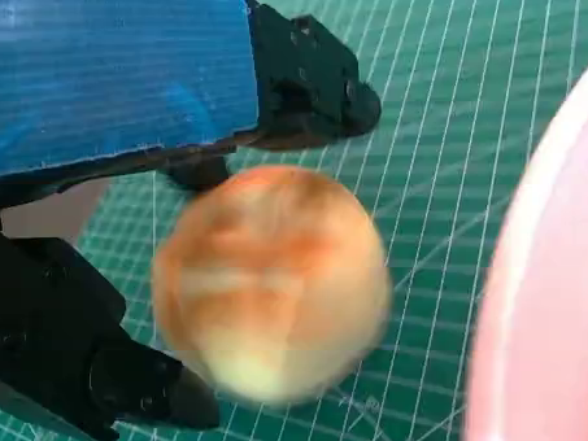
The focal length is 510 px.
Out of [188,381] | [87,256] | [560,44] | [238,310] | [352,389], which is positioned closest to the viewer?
[188,381]

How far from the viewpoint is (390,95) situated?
0.720 feet

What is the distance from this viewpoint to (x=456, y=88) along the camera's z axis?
206mm

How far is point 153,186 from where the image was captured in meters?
0.252

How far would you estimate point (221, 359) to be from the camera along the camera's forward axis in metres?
0.136

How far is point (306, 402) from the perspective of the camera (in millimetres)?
159

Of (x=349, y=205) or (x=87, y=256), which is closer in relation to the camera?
(x=349, y=205)

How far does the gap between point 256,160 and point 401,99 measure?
6.7cm

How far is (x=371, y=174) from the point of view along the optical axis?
0.199 metres

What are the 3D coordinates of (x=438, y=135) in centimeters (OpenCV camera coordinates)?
(5.4, -3.2, 19.7)

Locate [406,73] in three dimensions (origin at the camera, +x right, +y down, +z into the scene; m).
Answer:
(0.047, -0.062, 0.222)

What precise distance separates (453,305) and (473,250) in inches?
0.77

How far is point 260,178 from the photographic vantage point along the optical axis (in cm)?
14.4

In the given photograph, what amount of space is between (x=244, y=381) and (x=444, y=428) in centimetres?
5.5

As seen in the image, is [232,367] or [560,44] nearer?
[232,367]

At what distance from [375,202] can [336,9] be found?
0.130 metres

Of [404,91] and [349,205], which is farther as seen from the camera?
[404,91]

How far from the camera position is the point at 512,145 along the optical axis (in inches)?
7.13

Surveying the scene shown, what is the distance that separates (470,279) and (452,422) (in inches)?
1.70

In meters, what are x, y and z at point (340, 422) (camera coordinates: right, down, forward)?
(0.014, 0.060, 0.151)

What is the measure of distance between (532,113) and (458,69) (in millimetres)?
39

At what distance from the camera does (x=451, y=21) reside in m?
0.229

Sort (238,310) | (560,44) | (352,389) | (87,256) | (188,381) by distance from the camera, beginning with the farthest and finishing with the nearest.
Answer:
(87,256)
(560,44)
(352,389)
(238,310)
(188,381)
